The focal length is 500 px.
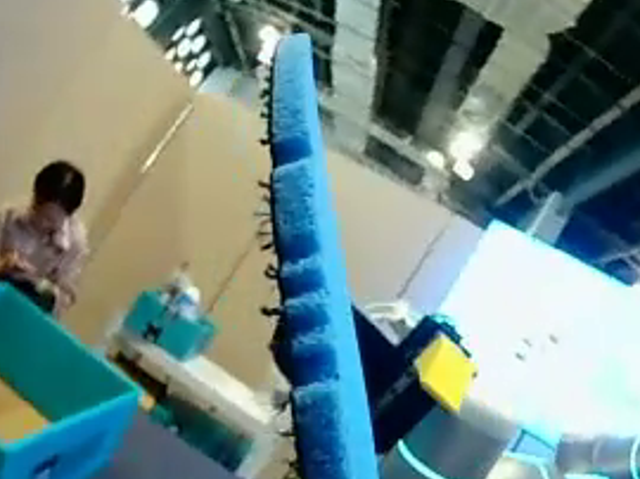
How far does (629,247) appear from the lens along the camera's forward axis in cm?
598.1

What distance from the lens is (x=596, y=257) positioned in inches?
251.58

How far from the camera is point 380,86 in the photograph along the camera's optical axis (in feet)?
23.015

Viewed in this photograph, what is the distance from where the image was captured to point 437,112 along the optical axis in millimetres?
6914

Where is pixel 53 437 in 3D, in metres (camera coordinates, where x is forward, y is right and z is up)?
(0.418, -0.271, -0.179)

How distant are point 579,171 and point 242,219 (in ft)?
15.959

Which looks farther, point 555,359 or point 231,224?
point 231,224

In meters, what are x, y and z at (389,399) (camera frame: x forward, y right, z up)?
(0.298, 0.043, -0.099)

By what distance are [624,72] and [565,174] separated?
200.4 centimetres

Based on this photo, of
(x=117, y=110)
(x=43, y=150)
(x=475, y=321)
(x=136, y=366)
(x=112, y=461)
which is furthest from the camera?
(x=117, y=110)

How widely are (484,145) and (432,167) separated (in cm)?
106.3

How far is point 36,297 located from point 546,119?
5.797 meters

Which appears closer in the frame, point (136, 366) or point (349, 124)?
point (136, 366)

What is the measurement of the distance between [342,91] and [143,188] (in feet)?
16.579

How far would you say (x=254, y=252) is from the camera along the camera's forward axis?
2.531 metres

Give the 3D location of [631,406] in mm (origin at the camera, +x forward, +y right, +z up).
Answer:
(1374, 1043, -526)

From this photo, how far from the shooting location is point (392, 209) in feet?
8.055

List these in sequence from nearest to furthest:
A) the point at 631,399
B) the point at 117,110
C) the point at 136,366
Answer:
the point at 631,399 → the point at 136,366 → the point at 117,110

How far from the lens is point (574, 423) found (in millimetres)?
1457

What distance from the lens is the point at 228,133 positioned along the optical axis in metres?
2.777

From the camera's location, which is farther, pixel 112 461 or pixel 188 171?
pixel 188 171

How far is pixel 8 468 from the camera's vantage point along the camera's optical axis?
0.335 m

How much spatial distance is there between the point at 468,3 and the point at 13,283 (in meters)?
4.627
